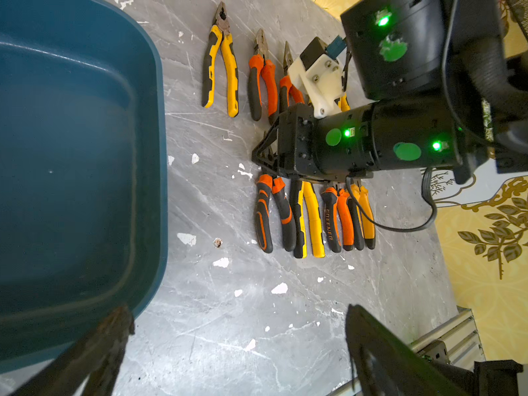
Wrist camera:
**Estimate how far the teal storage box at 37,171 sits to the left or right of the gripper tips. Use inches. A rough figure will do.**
left: 7 in

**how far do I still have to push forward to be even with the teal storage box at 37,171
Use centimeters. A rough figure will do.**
11 cm

